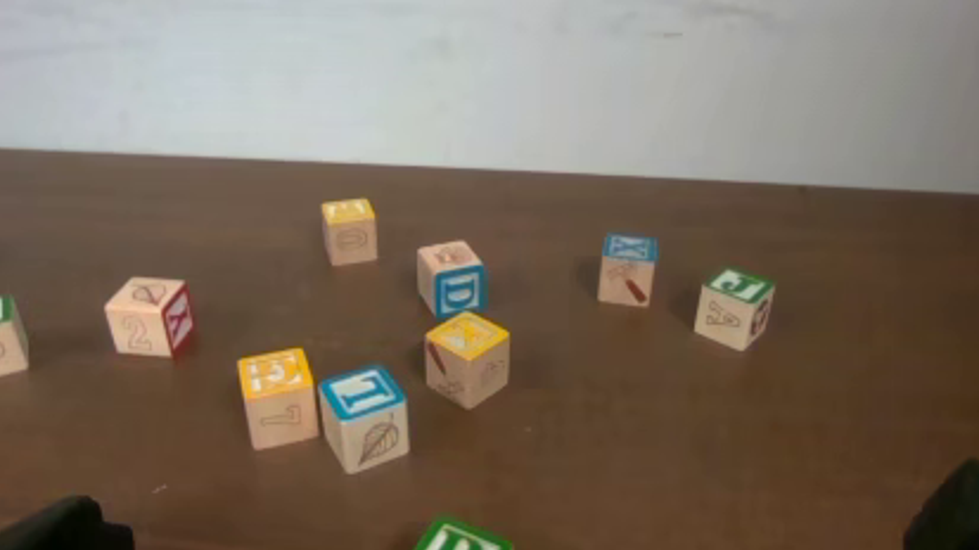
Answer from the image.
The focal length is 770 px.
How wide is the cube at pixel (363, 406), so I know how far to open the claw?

36 mm

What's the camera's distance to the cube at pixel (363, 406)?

327 mm

